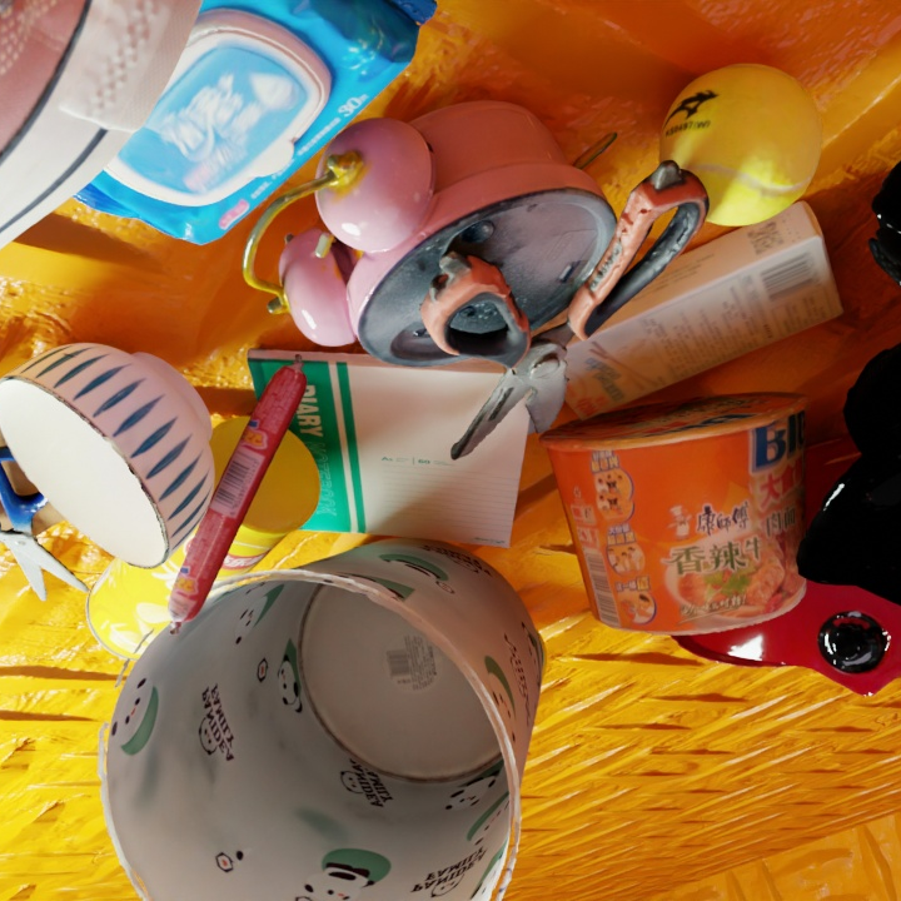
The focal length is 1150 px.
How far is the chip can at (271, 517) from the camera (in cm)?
69.0
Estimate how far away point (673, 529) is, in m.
0.60
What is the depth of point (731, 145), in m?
0.44
